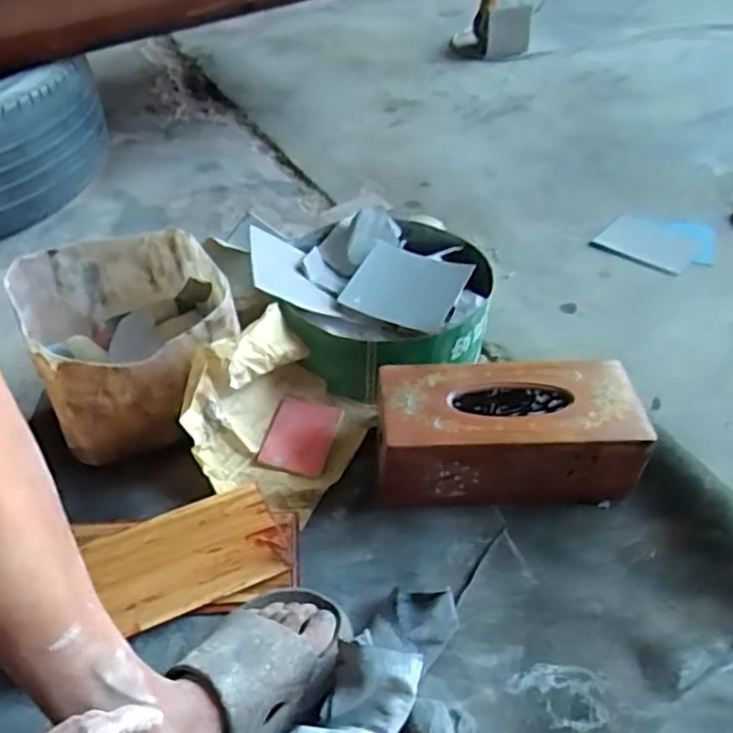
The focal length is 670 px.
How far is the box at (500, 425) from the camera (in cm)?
72.0
